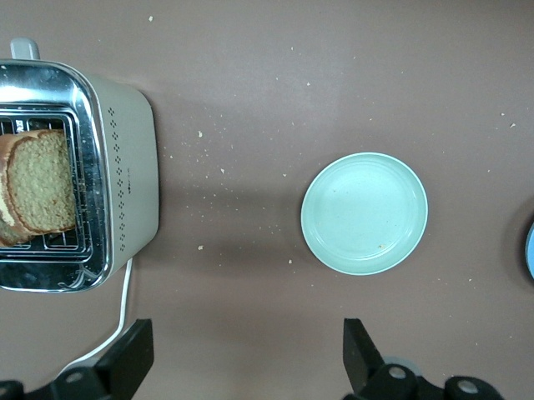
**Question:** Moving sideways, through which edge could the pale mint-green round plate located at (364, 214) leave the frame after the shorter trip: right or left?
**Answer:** Right.

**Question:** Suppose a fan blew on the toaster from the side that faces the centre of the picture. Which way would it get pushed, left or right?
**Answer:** Left.

